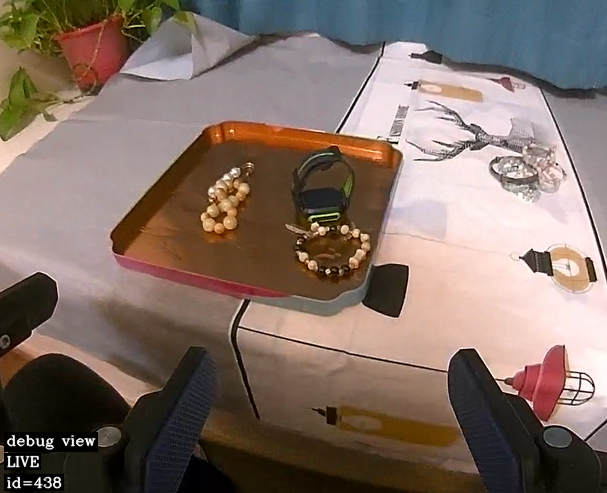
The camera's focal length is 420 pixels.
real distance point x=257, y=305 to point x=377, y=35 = 644 millimetres
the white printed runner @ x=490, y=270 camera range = 344 millimetres
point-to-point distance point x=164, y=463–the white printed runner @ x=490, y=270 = 333 millimetres
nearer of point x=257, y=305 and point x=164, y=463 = point x=164, y=463
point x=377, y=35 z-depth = 739 millimetres
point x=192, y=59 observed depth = 735 millimetres
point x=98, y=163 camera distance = 521 millimetres
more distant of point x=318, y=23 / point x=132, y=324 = point x=318, y=23
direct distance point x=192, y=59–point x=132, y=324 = 579 millimetres
